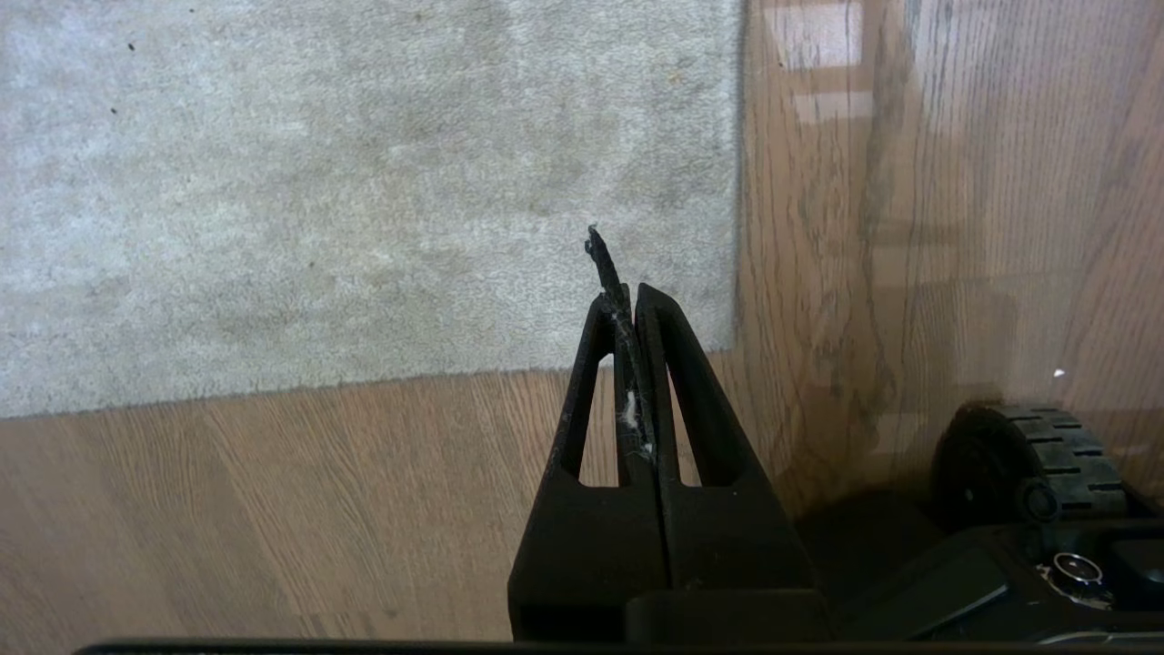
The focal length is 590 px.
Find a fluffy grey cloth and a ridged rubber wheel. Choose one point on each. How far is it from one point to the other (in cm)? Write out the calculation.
Fluffy grey cloth: at (313, 176), depth: about 44.5 cm
Ridged rubber wheel: at (1012, 447), depth: about 44.4 cm
Offset across the image: about 56.9 cm
Depth offset = 44.5 - 44.4 = 0.1 cm
Straight-line distance = sqrt(offset across the image^2 + depth offset^2) = sqrt(56.9^2 + 0.1^2) = 56.9 cm
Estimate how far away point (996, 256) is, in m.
0.469
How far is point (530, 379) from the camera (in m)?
0.522
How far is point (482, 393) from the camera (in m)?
0.528
